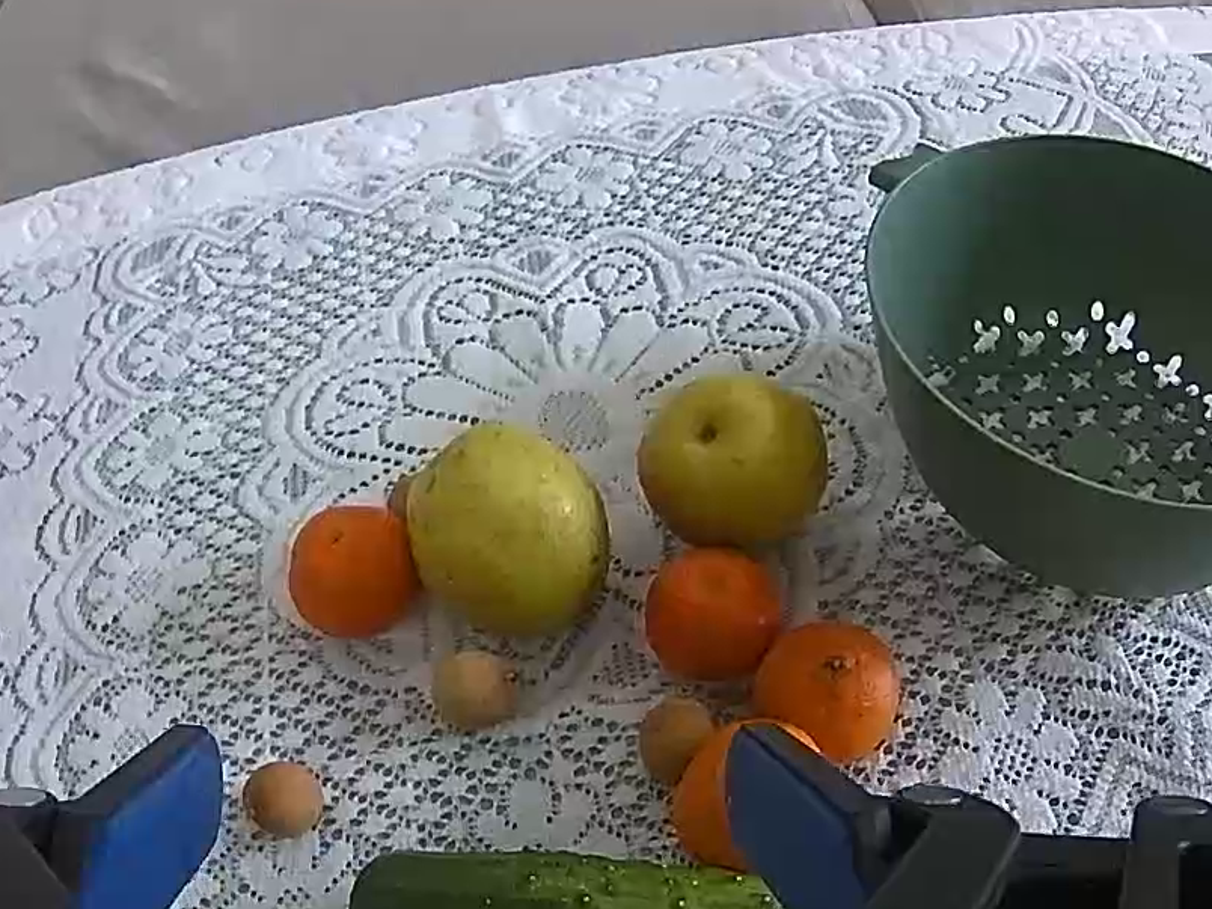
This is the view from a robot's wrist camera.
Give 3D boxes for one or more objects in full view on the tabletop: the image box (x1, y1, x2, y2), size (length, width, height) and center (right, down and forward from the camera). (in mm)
1. small brown longan: [243, 760, 326, 838], [23, 19, 19], [-98, 110, 330] mm
2. small brown longan: [430, 650, 519, 733], [27, 20, 23], [-40, 78, 350] mm

